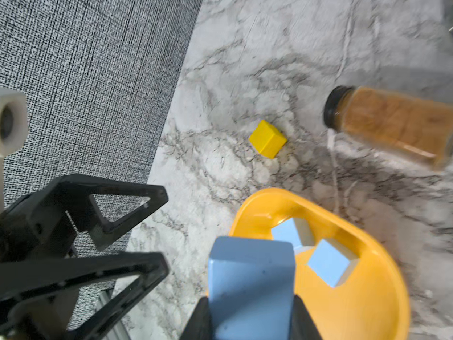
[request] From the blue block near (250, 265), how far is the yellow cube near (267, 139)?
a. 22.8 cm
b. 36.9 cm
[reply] a. 22.8 cm
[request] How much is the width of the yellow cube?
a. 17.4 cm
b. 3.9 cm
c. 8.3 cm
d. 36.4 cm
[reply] b. 3.9 cm
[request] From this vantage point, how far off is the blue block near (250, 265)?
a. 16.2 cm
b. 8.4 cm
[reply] b. 8.4 cm
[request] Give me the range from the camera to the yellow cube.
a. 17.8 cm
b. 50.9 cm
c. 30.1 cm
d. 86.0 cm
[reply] c. 30.1 cm
